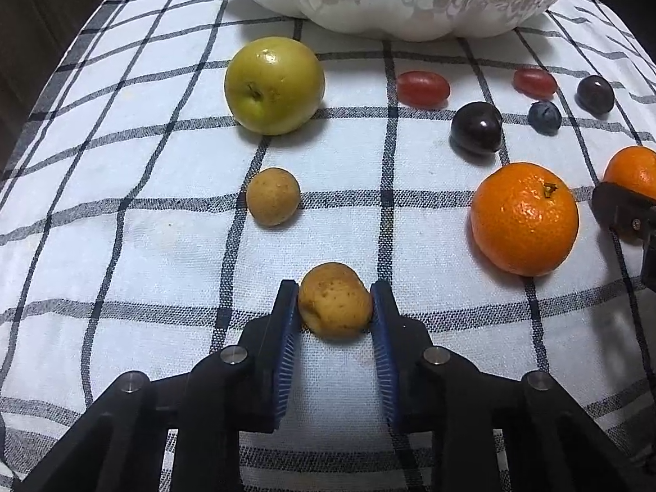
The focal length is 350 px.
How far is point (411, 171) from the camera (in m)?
0.157
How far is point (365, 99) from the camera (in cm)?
18.3
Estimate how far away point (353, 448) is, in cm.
9.7
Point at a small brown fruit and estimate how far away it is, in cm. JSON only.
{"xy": [334, 300], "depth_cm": 10.2}
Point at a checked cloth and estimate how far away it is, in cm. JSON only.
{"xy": [114, 271], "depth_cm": 13.2}
